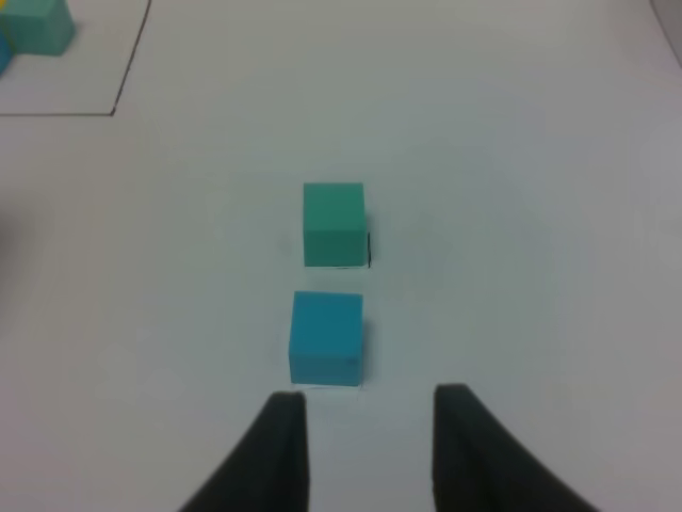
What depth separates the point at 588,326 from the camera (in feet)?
1.319

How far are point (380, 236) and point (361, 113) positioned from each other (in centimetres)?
13.6

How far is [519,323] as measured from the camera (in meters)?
0.403

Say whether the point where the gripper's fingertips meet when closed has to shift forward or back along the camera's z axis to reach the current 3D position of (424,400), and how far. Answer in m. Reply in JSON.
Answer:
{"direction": "forward", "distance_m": 0.250}

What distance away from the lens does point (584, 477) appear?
342 mm

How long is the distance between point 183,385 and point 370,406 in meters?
0.109

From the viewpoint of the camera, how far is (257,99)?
1.793 ft

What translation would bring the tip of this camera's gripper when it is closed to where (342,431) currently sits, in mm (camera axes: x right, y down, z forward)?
(-2, 65, 239)

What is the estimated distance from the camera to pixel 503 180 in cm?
48.4

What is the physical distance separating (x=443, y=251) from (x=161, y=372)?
20.0cm

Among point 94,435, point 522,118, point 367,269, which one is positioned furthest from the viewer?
point 522,118

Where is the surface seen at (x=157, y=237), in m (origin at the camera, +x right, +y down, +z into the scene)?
(-0.126, -0.016, 0.448)

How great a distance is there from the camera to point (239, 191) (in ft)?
1.565

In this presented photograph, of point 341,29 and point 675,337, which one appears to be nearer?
point 675,337

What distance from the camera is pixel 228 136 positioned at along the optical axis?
0.517m

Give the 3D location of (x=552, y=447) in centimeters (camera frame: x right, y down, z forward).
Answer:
(11.6, 10.2, 35.3)

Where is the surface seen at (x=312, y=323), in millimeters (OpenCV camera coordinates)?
(-14, 35, 356)

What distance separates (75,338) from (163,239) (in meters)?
0.090

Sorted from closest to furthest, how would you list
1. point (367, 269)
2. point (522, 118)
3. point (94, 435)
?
point (94, 435) → point (367, 269) → point (522, 118)

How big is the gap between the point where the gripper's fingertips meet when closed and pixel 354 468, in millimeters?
239

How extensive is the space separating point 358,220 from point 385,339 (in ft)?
0.253

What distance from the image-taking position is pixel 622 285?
42.2cm

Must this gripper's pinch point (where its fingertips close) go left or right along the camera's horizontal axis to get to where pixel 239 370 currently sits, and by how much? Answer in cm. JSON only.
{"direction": "left", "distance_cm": 6.4}

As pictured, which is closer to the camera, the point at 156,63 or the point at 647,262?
the point at 647,262

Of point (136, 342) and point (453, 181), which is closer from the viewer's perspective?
point (136, 342)

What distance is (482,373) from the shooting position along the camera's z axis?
381 millimetres

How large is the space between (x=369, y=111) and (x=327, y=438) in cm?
28.9
